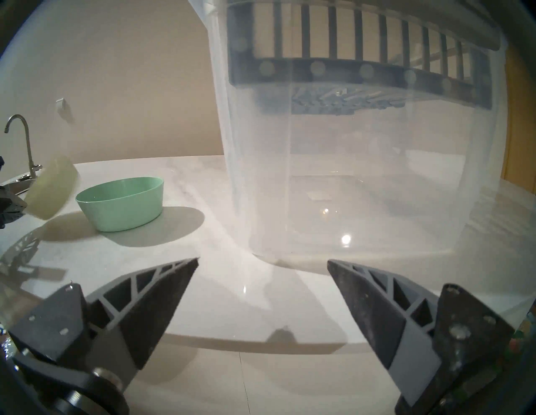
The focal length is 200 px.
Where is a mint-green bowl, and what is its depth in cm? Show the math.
Position in the image: (125, 203)
Endpoints: (83, 213), (162, 196)
Size in the image = sqrt((162 - 83)^2 + (213 - 196)^2) = 81 px
True size: about 9.9 cm
Distance = focal length * true size / size in the image = 200 * 9.9 / 81 = 24.4 cm
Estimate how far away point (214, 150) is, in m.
1.168
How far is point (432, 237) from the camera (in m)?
0.182
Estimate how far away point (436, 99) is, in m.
0.126
